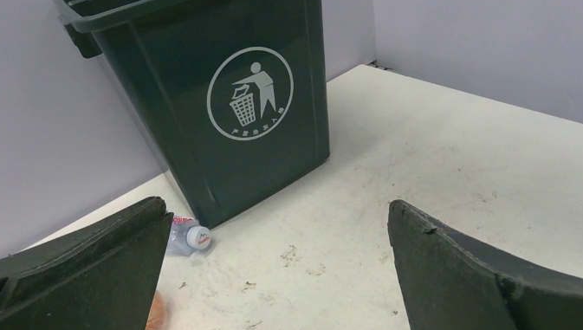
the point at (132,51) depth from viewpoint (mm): 392
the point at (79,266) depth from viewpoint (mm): 87
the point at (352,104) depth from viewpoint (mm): 812
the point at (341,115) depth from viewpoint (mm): 785
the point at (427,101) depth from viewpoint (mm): 767
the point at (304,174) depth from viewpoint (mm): 647
